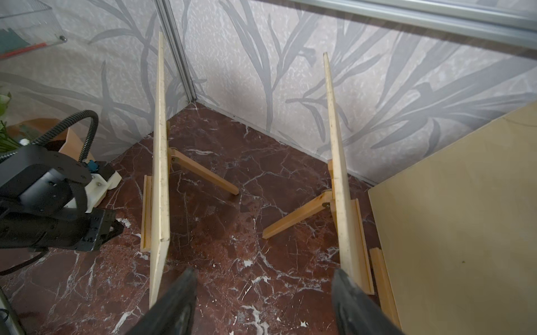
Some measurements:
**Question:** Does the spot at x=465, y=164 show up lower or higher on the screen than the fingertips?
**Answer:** higher

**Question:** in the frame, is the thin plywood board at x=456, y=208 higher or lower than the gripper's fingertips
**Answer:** higher

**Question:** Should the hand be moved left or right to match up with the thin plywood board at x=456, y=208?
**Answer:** right

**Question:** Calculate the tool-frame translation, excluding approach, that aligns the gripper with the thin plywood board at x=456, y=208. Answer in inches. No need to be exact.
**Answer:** 13 right / 4 down

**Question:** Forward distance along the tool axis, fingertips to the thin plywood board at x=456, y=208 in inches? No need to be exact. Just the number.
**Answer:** 8

